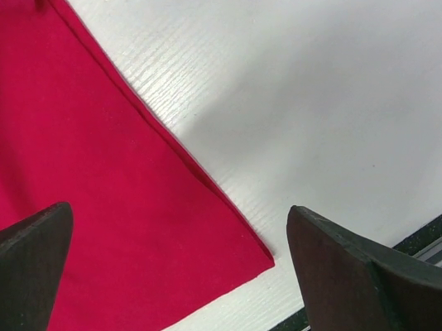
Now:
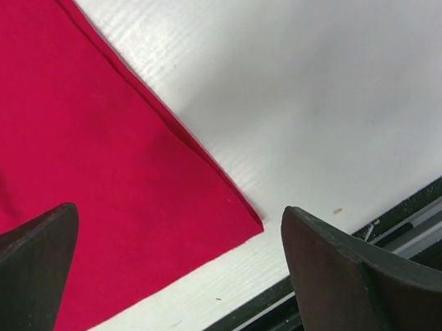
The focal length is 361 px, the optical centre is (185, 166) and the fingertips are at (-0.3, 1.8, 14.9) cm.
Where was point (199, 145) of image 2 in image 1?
[215, 184]
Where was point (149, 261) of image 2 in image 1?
[167, 292]
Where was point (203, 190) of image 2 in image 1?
[218, 226]
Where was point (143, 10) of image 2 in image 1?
[169, 67]
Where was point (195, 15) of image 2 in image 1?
[214, 72]
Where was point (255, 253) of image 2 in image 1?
[268, 287]
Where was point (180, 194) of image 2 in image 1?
[197, 230]
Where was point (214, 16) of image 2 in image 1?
[230, 73]
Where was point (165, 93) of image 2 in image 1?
[186, 138]
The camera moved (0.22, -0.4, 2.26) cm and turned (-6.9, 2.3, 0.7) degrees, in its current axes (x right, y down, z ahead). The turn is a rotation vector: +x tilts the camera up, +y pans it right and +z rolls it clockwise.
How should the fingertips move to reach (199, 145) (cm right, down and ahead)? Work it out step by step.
In image 1: (215, 184)
Lens distortion: small
Corrected for the turn = (215, 184) rotated by (6.9, -2.3, -0.7) degrees = (200, 140)
Disparity in y = 140 - 145 = -5 px, too small to triangulate
Depth: about 20.1 cm
Right of the camera = (x - centre x) * depth / focal length = (199 - 185) * 20.1 / 361 = 0.8 cm
Down from the camera = (y - centre y) * depth / focal length = (145 - 166) * 20.1 / 361 = -1.2 cm
From the fingertips = (right, down, depth) - fingertips = (0.8, -1.2, 20.1) - (-0.3, 1.8, 14.9) = (1.1, -3.0, 5.2) cm
Is that point where the fingertips would close? no
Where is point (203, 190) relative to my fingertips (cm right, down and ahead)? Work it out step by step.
In image 1: (218, 226)
Lens distortion: small
Corrected for the turn = (218, 226) rotated by (6.9, -2.3, -0.7) degrees = (204, 182)
Disparity in y = 182 - 190 = -8 px, too small to triangulate
Depth: about 21.0 cm
Right of the camera = (x - centre x) * depth / focal length = (203 - 185) * 21.0 / 361 = 1.0 cm
Down from the camera = (y - centre y) * depth / focal length = (190 - 166) * 21.0 / 361 = 1.4 cm
From the fingertips = (right, down, depth) - fingertips = (1.0, 1.4, 21.0) - (-0.3, 1.8, 14.9) = (1.3, -0.4, 6.1) cm
Is that point where the fingertips would close? no
